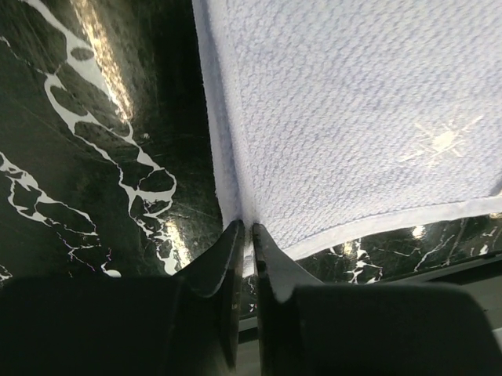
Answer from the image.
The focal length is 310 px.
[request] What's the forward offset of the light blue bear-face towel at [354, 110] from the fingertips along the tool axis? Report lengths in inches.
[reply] 1.6 inches
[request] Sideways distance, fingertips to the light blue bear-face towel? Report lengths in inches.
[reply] right: 2.0 inches
